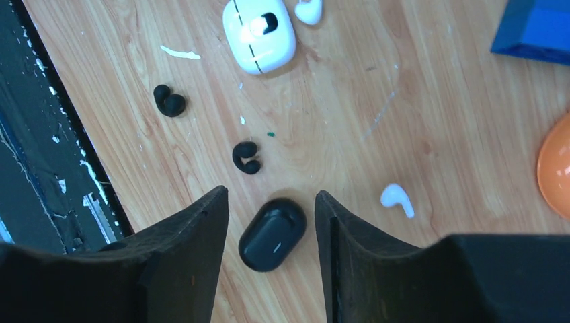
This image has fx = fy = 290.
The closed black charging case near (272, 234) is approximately 38 mm in width.
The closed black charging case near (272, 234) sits 220 mm from the camera.
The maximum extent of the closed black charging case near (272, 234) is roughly 64 mm.
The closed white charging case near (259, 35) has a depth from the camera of 190 mm.
